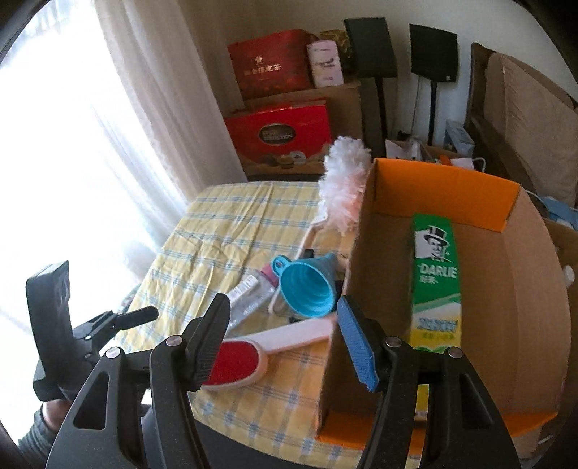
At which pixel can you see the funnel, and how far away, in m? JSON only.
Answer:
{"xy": [307, 289], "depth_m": 0.236}

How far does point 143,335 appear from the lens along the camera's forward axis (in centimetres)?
26.9

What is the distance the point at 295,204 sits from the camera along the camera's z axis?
36.5cm

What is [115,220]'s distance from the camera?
0.431 metres

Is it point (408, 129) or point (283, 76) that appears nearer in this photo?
point (283, 76)

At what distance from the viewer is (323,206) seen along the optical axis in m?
0.293

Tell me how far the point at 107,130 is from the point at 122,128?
0.119 feet

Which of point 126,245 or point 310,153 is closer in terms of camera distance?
point 126,245

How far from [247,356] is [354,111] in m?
0.686

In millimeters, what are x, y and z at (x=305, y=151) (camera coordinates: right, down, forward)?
(67, -271, 643)

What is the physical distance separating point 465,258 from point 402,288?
108 mm

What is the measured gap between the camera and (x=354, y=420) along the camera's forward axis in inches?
5.58

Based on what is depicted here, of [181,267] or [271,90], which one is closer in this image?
[181,267]

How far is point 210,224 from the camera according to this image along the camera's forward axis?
388 mm

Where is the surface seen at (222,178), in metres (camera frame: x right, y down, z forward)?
(-0.176, -0.179, 0.612)

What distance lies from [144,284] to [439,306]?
434 mm

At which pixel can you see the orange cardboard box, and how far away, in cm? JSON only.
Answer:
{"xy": [444, 187], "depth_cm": 23.0}

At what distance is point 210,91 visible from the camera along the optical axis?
44.7cm

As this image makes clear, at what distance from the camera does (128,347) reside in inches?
10.25
